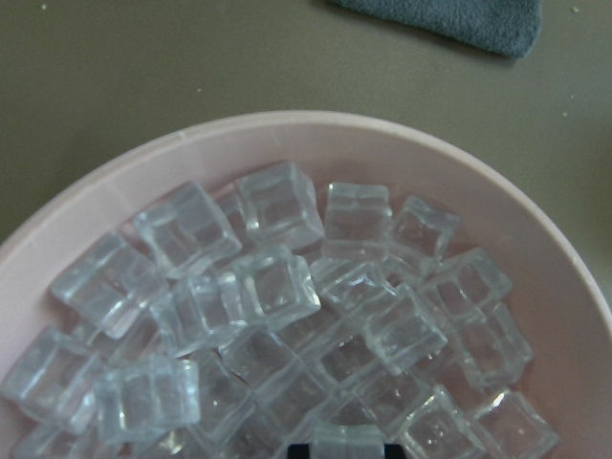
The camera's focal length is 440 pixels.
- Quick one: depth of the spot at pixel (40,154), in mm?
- 192mm
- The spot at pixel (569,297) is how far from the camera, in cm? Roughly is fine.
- 14cm
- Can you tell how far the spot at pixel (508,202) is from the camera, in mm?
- 135mm
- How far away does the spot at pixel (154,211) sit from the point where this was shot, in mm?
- 138mm
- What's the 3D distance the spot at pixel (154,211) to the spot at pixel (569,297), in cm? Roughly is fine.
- 14cm
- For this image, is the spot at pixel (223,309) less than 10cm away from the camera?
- No
